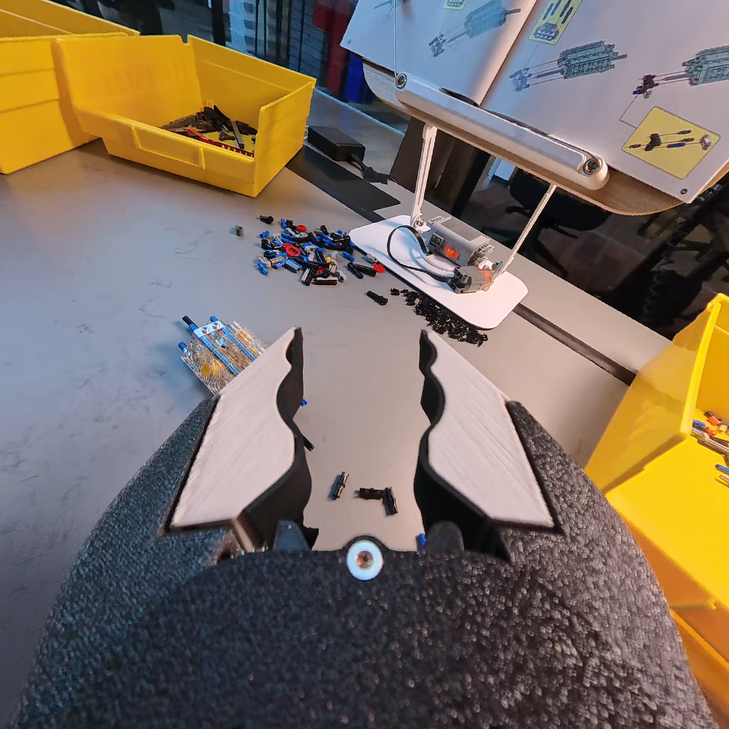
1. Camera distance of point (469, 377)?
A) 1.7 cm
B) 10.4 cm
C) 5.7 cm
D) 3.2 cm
B
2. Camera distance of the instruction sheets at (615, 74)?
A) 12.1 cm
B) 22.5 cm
B
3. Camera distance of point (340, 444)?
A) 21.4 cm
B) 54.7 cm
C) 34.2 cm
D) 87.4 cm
A
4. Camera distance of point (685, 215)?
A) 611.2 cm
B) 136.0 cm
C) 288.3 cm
B
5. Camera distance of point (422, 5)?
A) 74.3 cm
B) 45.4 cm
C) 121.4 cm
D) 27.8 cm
D
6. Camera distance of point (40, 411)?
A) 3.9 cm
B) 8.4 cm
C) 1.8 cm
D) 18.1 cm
D
